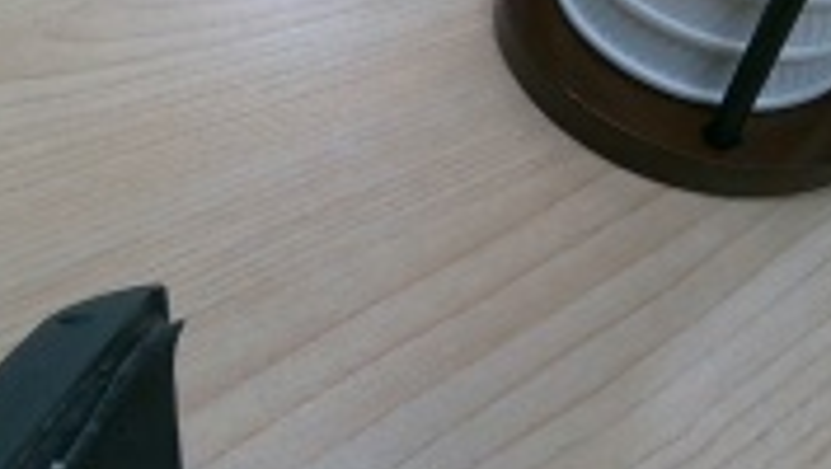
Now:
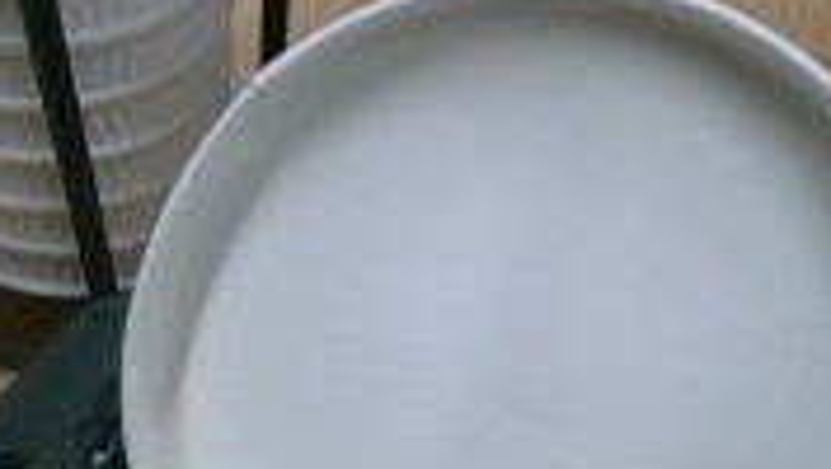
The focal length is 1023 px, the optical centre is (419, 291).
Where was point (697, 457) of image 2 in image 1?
out of view
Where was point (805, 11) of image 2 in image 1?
out of view
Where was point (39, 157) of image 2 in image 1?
out of view
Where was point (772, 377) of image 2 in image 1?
out of view
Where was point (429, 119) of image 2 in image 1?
out of view
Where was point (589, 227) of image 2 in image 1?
out of view
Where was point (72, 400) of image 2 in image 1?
on the gripper
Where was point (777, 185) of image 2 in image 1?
out of view
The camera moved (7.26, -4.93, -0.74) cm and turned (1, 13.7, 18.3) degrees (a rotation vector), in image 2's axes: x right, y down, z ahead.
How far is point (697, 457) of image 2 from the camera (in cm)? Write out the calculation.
Match in image 1: out of view, so can't triangulate
Depth ≈ 7.3 cm
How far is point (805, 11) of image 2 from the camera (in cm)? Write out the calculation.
Match in image 1: out of view, so can't triangulate
Depth ≈ 38.5 cm
